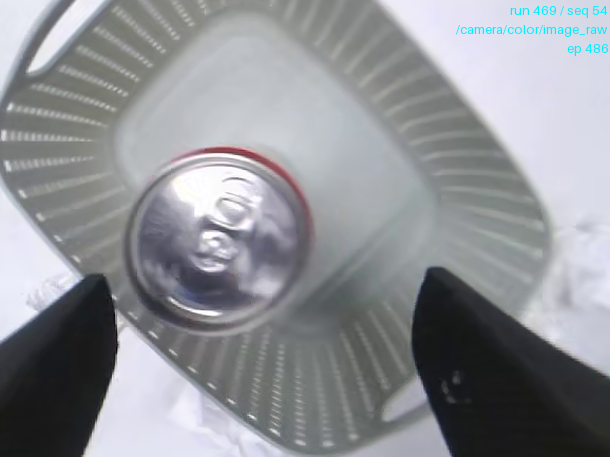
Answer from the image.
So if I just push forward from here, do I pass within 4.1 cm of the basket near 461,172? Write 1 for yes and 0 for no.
0
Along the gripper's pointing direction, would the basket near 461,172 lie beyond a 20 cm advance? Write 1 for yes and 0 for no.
0
